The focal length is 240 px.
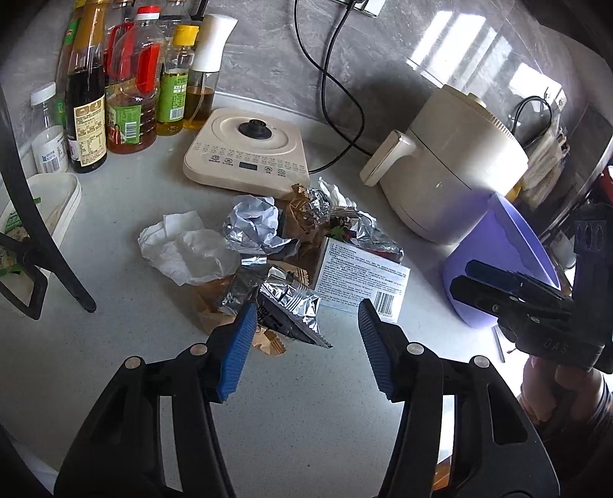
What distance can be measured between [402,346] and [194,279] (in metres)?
0.155

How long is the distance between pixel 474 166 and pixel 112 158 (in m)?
0.533

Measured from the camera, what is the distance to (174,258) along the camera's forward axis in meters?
0.177

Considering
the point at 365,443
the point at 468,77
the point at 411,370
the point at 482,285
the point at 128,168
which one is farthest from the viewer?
the point at 468,77

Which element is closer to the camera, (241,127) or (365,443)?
(365,443)

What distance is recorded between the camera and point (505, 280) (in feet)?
0.520

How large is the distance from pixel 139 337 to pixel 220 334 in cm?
12.2

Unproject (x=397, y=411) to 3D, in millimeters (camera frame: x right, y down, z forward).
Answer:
(95, 173, 186)

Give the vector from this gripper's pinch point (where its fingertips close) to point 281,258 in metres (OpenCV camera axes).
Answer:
(-0.023, -0.023, 0.094)

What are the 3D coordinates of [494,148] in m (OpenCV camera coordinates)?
(0.278, -0.143, 0.242)

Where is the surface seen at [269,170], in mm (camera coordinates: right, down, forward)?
(-49, -99, 297)

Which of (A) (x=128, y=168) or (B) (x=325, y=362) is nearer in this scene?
(B) (x=325, y=362)

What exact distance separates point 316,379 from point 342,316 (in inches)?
2.93

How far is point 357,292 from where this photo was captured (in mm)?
226

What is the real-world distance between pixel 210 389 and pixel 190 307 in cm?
13.9

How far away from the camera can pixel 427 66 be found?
0.332m

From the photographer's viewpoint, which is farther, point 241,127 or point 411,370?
point 241,127

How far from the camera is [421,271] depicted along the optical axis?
1.118 feet

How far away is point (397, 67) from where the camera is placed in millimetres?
343

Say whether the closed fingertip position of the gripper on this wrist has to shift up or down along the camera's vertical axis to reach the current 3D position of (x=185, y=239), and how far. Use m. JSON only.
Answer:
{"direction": "up", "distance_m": 0.040}

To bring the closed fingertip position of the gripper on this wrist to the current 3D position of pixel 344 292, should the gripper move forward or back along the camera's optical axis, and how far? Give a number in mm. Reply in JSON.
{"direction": "forward", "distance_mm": 92}

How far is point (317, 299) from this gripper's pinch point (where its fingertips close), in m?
0.032

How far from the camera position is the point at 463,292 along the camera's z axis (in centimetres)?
13.6

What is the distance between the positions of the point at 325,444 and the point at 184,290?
18.4cm

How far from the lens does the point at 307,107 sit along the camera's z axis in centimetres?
41.7

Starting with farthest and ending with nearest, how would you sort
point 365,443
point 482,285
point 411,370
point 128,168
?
point 128,168, point 365,443, point 482,285, point 411,370

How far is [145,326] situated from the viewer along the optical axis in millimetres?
153
